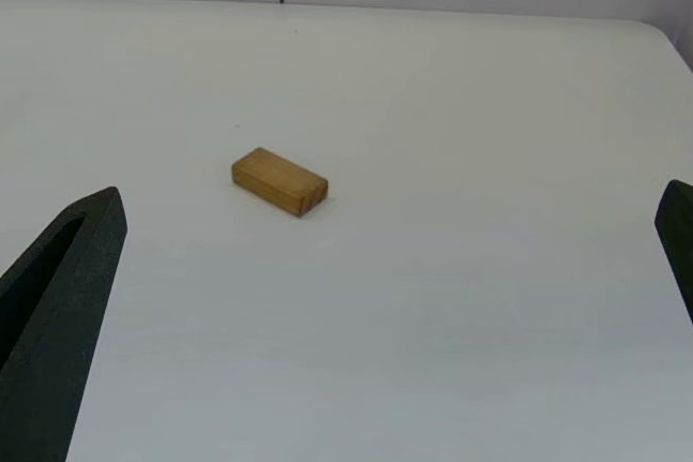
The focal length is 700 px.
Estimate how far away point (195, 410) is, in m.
0.33
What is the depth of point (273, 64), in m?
0.59
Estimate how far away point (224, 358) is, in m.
0.35
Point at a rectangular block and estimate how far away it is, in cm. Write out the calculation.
Location: (268, 174)
Endpoints: (238, 161), (320, 202)
Apparent span = sqrt((320 - 238)^2 + (202 - 161)^2) = 92 px
Real span: about 6.0 cm
Distance = focal length * real span / apparent span = 700 * 6.0 / 92 = 45.7 cm
